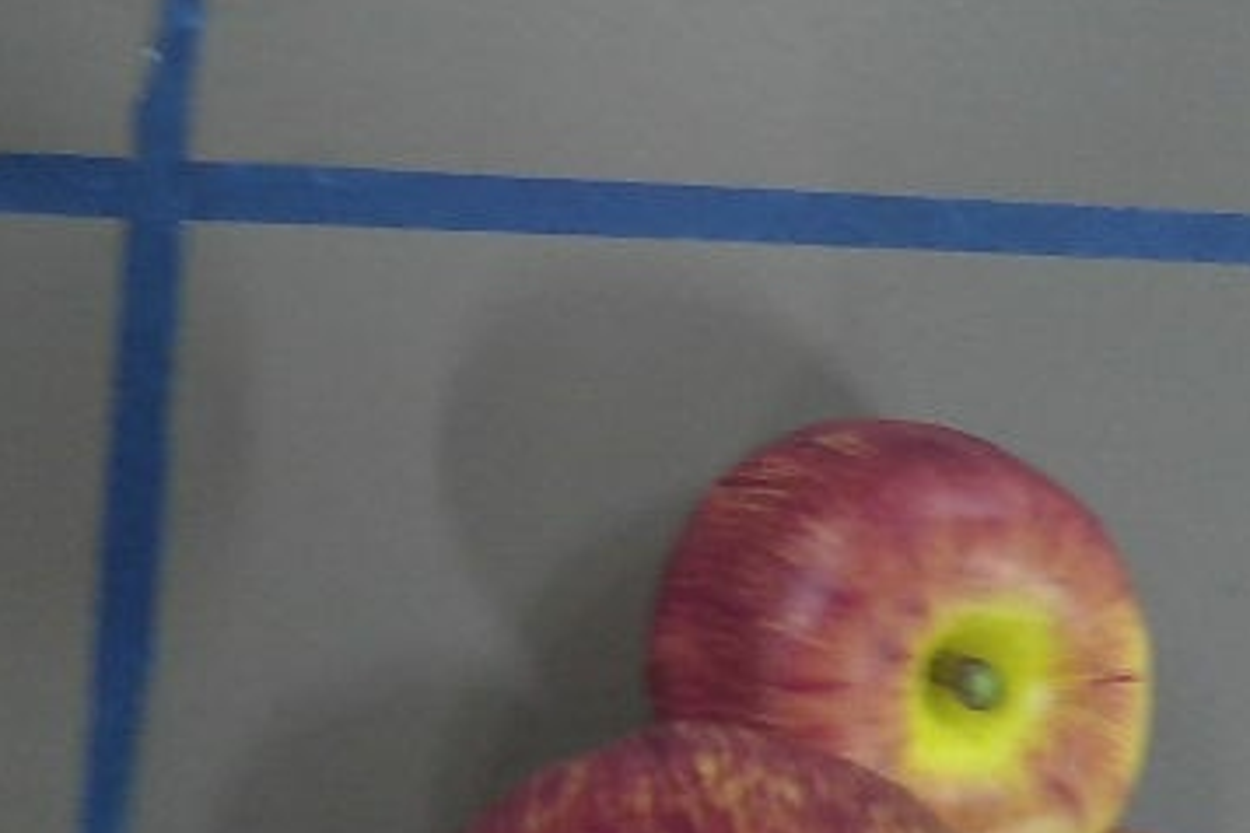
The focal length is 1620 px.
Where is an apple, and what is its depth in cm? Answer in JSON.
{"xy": [891, 596], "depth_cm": 22.5}
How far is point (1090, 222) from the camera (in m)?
0.303
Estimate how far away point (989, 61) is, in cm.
30.0
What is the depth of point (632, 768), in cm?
15.7
